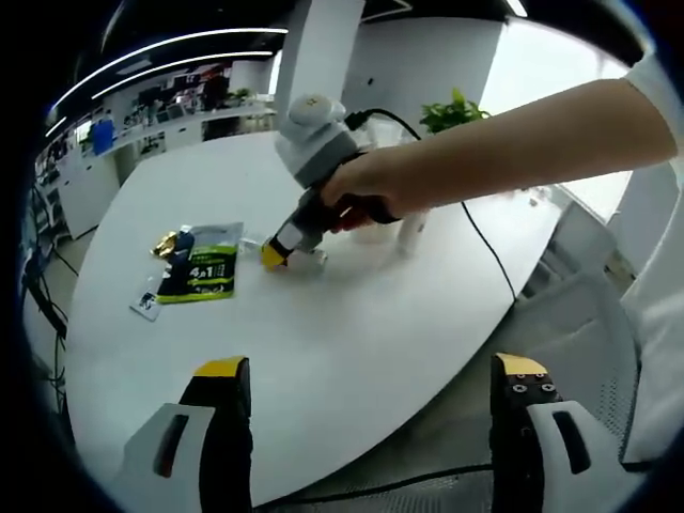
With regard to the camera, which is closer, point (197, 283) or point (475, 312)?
point (197, 283)

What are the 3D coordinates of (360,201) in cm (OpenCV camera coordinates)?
(-0.3, -5.7, 20.5)

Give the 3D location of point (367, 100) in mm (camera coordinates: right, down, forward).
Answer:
(42, -2324, 2640)

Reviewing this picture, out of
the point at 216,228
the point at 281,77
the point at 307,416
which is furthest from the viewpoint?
the point at 281,77

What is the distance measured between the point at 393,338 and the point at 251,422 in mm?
171

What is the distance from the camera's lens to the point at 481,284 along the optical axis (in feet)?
1.108

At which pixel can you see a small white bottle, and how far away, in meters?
(412, 230), 0.319 meters

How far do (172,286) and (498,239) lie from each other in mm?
637

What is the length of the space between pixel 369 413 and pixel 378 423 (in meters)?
0.014

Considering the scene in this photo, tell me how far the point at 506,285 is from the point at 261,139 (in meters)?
0.985

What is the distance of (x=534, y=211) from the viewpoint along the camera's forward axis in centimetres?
84.4

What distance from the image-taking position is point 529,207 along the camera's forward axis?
84.8 cm

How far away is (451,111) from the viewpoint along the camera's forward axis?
2.663 feet

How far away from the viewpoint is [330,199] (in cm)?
18.8

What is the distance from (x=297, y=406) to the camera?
0.164 metres

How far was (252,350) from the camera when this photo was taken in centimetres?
19.3

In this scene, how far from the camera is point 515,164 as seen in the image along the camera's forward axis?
0.118 m

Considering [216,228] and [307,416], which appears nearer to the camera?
[307,416]
